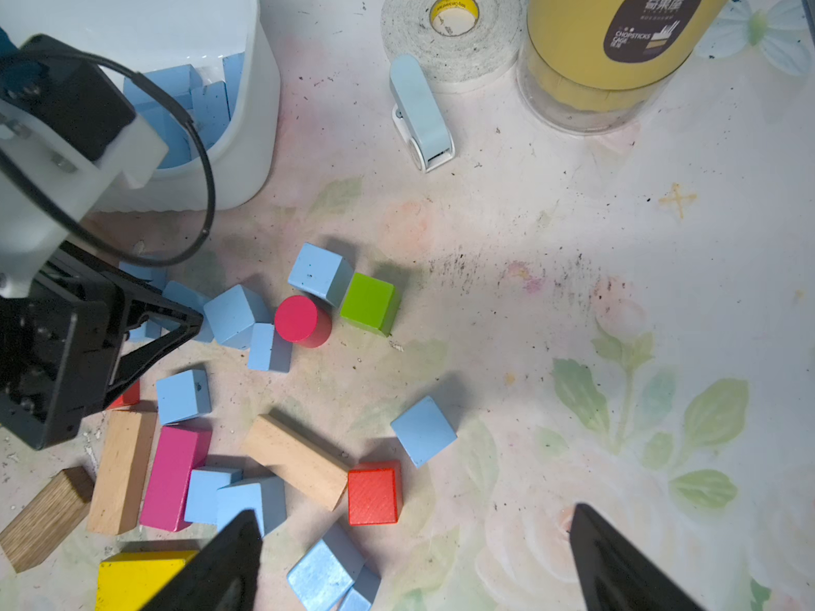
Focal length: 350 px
Q: Panning which way, right or left, would carry the bare-wood block near [55, 511] out of view before it ever reaches the centre?
A: Right.
Q: To approach the red cylinder near [304, 324] from the side facing the bare-wood block near [55, 511], do I come in from the right or left, in the camera view?
A: Left.
Q: If a scanner read this picture from top to bottom, which of the red cylinder near [304, 324] or the blue cube near [424, 432] would get scanned first?
A: The red cylinder.
